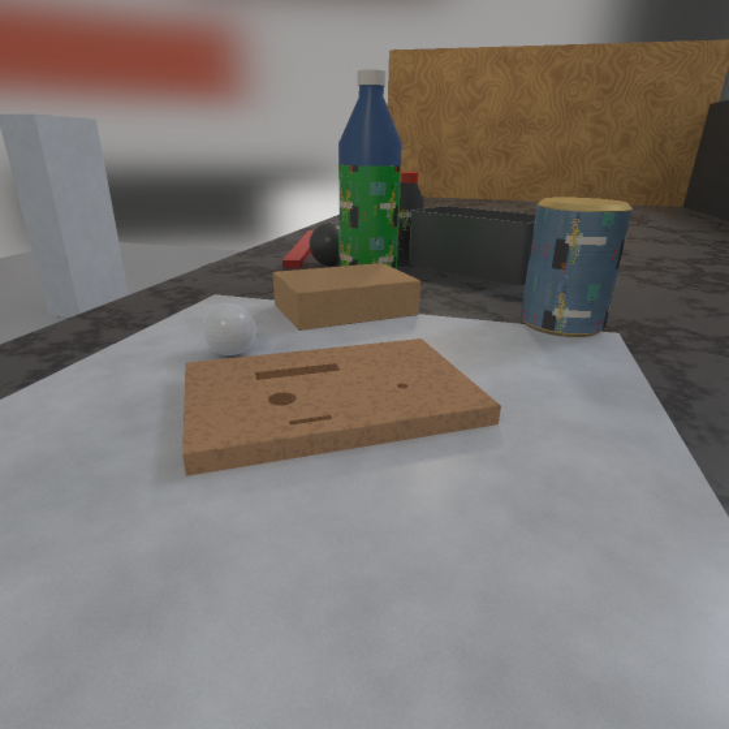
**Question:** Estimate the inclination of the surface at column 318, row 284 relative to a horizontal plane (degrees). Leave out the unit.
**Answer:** 1

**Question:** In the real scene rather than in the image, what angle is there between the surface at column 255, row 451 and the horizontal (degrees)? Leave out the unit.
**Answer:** 90

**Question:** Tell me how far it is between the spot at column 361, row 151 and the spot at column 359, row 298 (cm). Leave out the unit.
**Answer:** 17.2

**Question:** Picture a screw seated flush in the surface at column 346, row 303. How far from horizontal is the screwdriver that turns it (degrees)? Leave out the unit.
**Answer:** 0

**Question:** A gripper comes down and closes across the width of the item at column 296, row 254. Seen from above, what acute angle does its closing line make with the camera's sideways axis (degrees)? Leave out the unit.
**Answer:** 1

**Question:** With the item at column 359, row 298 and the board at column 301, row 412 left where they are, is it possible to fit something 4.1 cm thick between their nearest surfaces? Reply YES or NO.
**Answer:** YES

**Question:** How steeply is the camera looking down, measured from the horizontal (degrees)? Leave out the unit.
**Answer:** 24

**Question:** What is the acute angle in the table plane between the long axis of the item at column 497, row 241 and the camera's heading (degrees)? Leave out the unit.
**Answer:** 50

